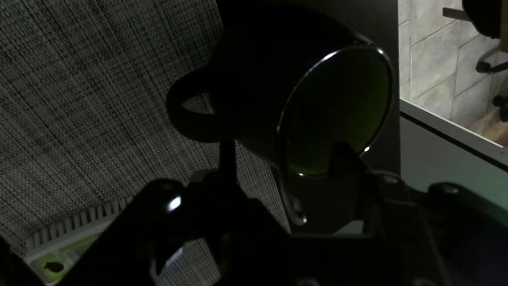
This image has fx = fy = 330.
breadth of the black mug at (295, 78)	4.8 inches
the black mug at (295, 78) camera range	6.7 inches
